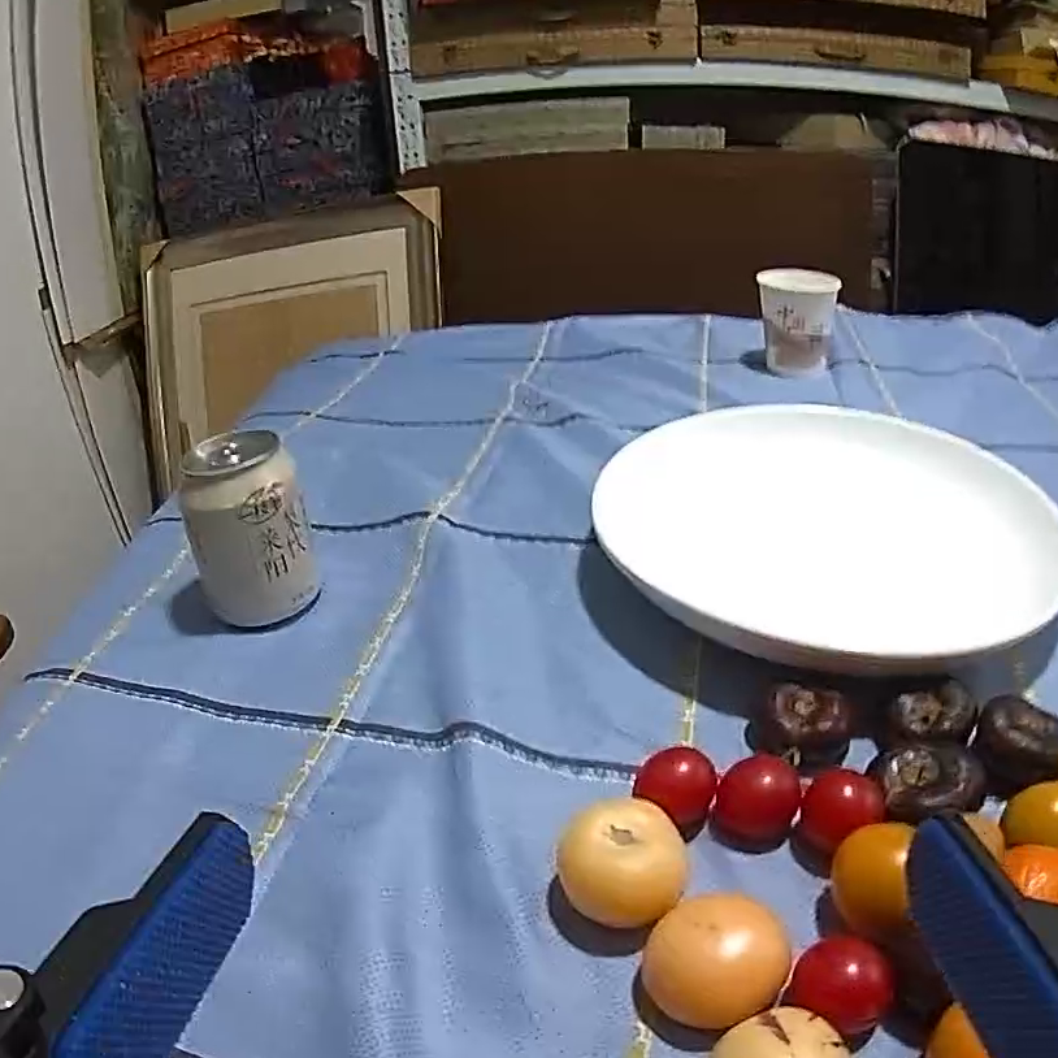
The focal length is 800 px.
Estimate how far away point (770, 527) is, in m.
0.436
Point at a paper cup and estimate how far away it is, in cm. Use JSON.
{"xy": [801, 303], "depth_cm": 61.5}
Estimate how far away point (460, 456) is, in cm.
54.8
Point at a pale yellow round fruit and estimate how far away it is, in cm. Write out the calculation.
Pixel: (621, 859)
Endpoints: (555, 862), (686, 862)
Apparent size = 686 - 555 = 131 px
True size ≈ 4.1 cm
Distance from the camera = focal length × true size / apparent size = 800 × 4.1 / 131 = 25.0 cm
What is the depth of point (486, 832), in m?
0.280
